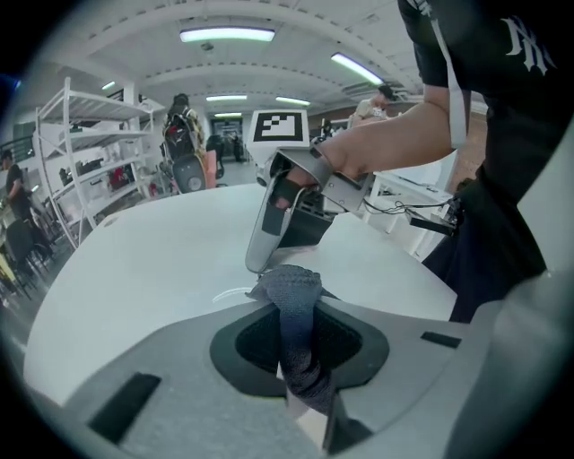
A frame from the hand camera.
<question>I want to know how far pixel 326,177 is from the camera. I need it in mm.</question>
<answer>Around 132 mm.</answer>
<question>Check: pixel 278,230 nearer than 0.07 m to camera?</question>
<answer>no</answer>
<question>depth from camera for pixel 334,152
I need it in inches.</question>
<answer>Maybe 5.2 in.</answer>
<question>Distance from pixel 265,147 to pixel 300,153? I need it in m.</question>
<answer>Somewhere around 0.036 m.</answer>
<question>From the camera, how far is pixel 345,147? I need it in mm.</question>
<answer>Roughly 133 mm from the viewpoint.</answer>
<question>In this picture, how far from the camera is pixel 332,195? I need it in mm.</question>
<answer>Roughly 143 mm.</answer>
